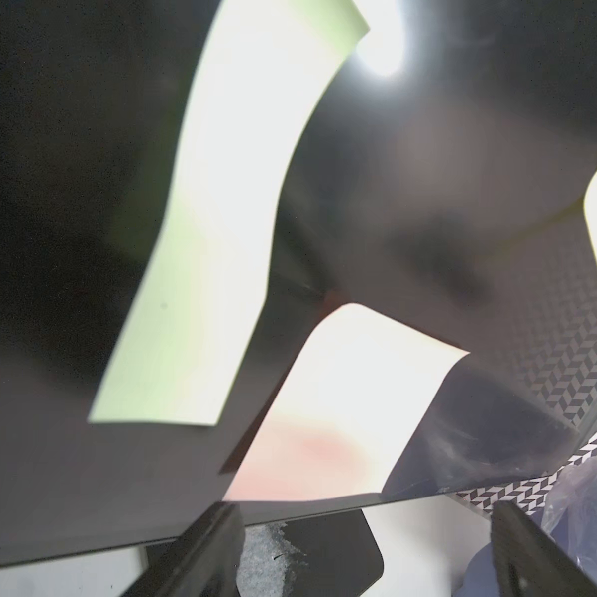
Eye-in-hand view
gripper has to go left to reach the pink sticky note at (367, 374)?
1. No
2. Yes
1

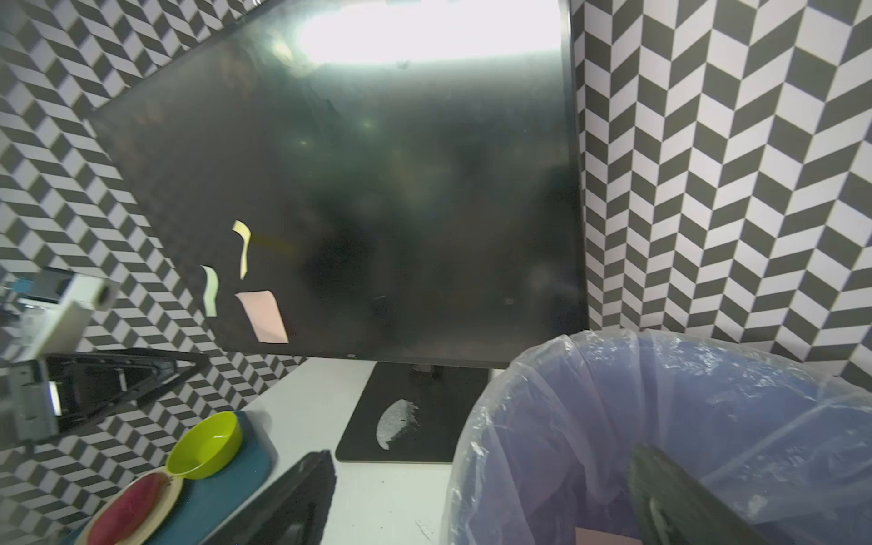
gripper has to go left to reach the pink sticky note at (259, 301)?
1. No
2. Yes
2

